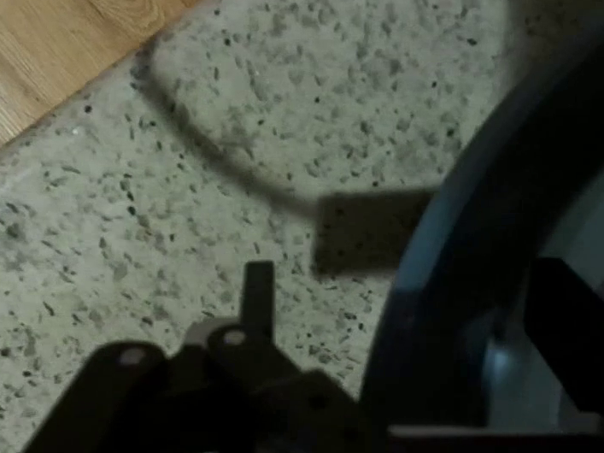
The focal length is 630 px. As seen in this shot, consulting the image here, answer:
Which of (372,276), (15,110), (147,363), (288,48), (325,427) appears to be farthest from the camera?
(15,110)

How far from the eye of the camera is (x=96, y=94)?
7.46 inches

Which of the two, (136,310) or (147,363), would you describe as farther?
(136,310)

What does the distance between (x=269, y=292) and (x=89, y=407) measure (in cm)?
5.3

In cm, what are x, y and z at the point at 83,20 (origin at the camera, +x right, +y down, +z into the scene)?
(-33.7, -31.7, 96.5)

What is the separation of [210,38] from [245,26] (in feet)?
0.038

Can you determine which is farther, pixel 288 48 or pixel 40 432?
pixel 288 48

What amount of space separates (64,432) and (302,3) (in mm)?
148

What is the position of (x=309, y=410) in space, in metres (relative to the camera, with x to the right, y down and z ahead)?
(0.001, 0.027, 0.092)

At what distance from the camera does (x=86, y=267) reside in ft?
0.641

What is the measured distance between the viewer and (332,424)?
0.293 feet

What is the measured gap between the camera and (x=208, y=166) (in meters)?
0.198

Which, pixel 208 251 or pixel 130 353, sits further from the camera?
pixel 208 251

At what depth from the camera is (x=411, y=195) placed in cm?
21.7

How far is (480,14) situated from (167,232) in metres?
0.126

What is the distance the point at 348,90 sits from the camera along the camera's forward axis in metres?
0.204

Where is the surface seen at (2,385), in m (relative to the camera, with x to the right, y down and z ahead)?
(-0.095, 0.050, 0.196)

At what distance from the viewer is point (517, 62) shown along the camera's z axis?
21.7cm

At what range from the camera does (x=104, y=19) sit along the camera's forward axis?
97.3cm

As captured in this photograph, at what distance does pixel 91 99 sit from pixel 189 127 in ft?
0.098

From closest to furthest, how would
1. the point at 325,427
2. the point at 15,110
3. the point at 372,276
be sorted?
the point at 325,427 < the point at 372,276 < the point at 15,110

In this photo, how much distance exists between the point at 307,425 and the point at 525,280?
9.4cm

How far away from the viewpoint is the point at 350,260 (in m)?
0.216
